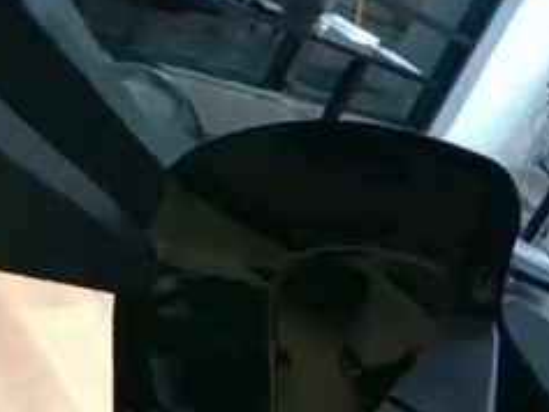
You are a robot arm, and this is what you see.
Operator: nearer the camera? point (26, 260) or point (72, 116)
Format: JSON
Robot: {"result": "point (26, 260)"}
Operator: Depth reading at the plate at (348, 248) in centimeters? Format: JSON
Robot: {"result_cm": 12.9}
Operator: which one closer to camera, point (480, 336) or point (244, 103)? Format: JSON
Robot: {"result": "point (480, 336)"}
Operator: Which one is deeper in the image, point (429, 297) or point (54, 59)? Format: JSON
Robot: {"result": "point (54, 59)"}
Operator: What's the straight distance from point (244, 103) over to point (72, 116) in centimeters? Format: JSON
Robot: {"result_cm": 395.1}
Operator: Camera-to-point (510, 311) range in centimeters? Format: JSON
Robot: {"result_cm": 9.6}
